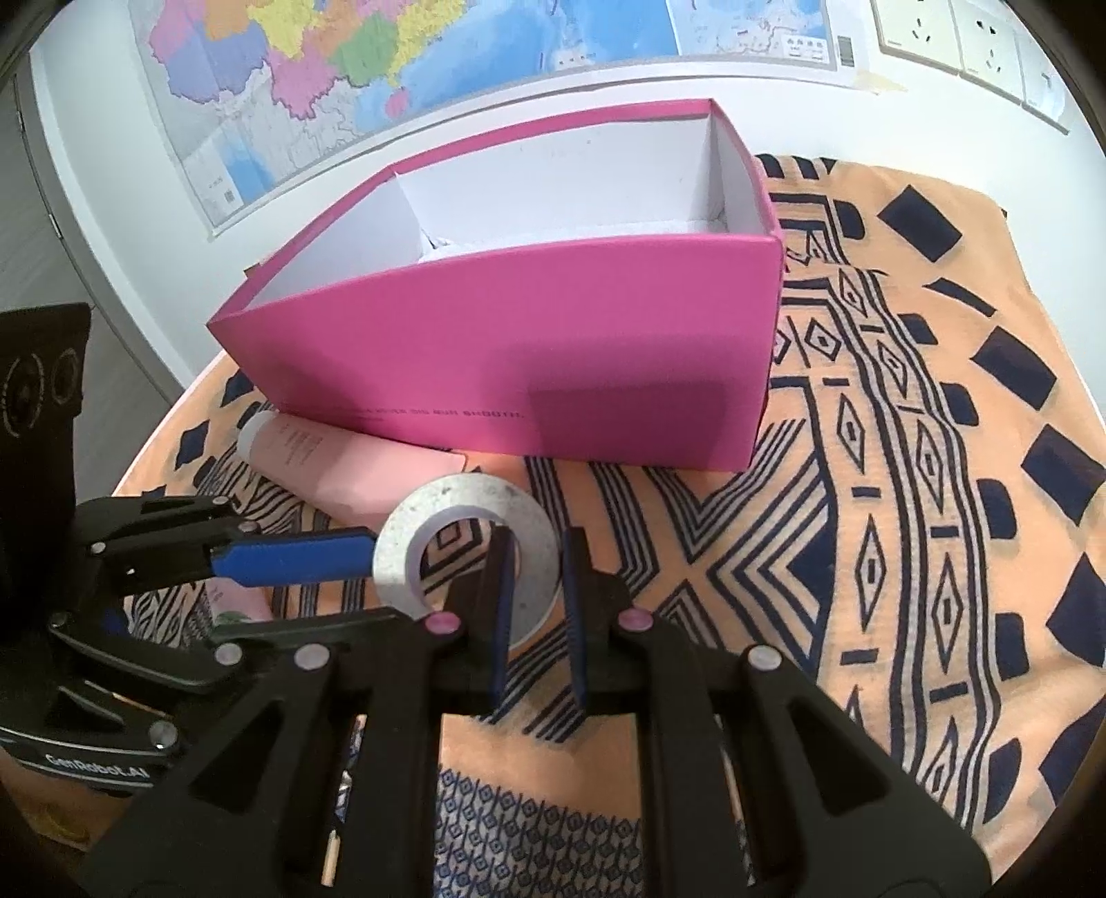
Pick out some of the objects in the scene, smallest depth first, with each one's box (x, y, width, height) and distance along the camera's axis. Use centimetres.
pink cardboard box: [208, 100, 576, 370], 11.2 cm
pink cosmetic tube: [237, 410, 229, 123], 19.8 cm

